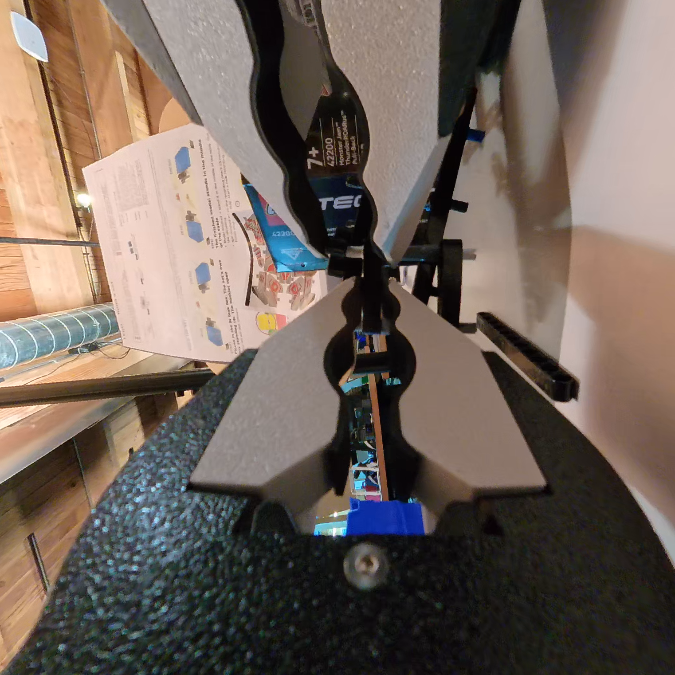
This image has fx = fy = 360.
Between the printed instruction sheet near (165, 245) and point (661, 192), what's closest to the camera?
Point (661, 192)
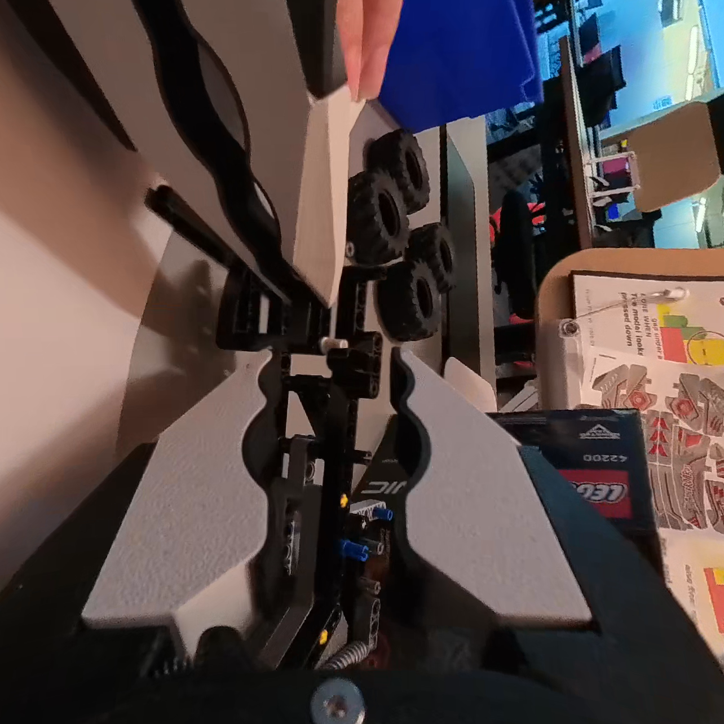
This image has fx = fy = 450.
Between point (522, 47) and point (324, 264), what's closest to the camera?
Point (324, 264)
